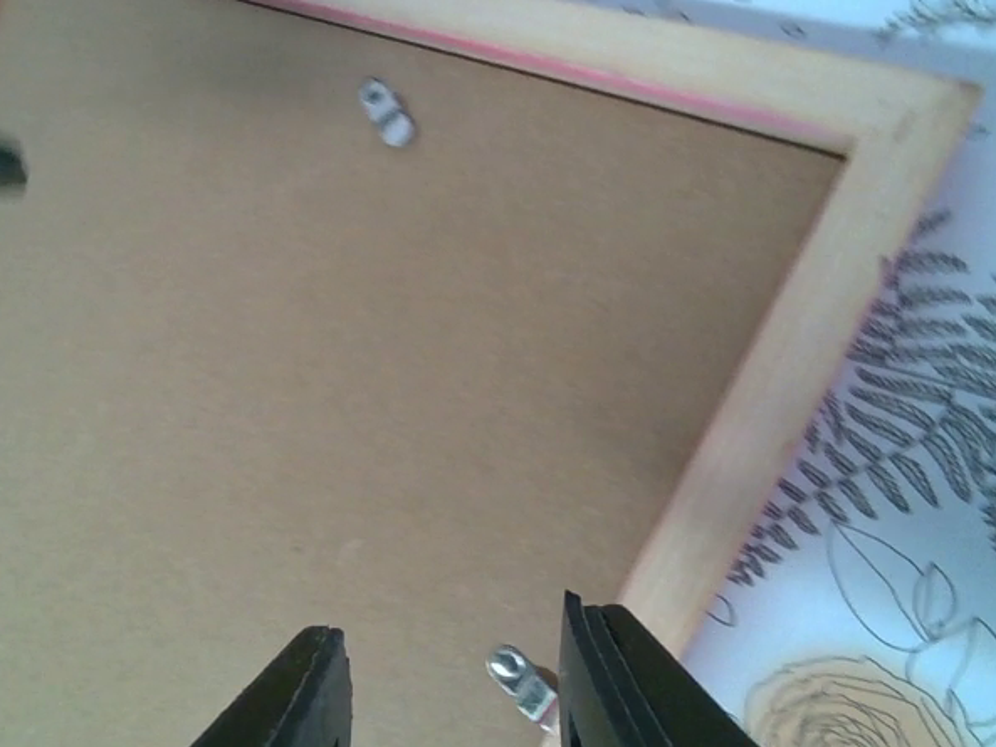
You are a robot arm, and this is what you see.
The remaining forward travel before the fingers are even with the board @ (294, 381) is 9.8 centimeters.
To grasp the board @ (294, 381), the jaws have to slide left.
